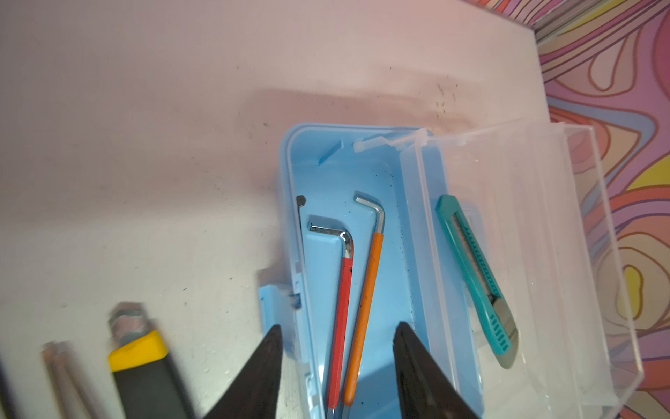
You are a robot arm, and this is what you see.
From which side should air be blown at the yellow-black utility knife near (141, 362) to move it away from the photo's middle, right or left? right
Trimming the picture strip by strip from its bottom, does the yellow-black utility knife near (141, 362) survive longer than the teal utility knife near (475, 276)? no
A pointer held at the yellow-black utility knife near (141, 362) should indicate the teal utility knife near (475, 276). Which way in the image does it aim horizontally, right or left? right
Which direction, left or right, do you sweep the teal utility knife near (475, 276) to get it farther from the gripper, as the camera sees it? right
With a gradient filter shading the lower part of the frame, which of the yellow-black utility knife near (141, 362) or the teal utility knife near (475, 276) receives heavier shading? the yellow-black utility knife
